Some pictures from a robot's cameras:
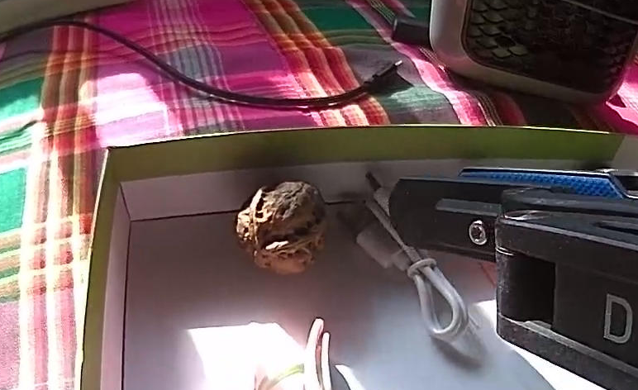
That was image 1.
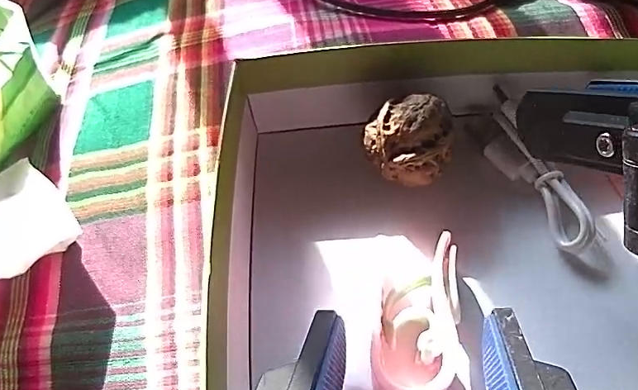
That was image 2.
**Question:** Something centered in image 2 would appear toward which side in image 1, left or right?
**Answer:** Left.

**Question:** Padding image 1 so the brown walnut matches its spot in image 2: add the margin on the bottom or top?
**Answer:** Bottom.

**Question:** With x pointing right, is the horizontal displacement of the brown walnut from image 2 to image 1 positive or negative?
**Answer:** Negative.

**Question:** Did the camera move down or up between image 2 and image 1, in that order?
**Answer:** Up.

